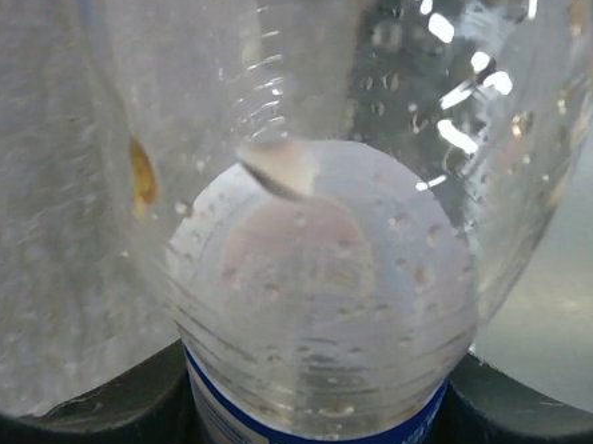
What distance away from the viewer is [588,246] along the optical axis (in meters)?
0.433

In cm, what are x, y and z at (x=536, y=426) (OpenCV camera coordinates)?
(2.8, 2.4, 5.9)

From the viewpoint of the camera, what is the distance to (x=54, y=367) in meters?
0.307

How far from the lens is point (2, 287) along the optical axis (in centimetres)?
30.8

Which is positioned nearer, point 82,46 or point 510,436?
point 510,436

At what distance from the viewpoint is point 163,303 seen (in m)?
0.328

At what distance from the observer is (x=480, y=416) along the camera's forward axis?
6.8 cm

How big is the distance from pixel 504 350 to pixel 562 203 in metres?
0.140

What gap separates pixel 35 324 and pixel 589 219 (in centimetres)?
43.1

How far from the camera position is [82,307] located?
317 mm

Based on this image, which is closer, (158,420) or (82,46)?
(158,420)

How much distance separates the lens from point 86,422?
67 mm

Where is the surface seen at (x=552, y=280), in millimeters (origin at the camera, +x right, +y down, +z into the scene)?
(209, 48, 415)

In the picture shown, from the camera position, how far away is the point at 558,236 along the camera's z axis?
0.426 meters

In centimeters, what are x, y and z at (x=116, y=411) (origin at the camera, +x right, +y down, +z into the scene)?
(-2.5, 2.7, 7.3)

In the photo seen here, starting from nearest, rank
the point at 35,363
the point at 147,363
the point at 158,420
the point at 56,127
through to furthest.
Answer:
the point at 158,420, the point at 147,363, the point at 35,363, the point at 56,127

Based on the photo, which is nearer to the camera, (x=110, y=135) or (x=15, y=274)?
(x=15, y=274)

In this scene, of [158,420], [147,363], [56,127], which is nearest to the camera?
[158,420]

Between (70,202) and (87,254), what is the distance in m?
0.034

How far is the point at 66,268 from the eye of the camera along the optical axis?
0.319m

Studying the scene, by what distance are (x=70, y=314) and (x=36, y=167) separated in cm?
9.2

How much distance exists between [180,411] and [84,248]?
26.5 cm

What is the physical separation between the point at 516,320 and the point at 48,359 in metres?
0.328
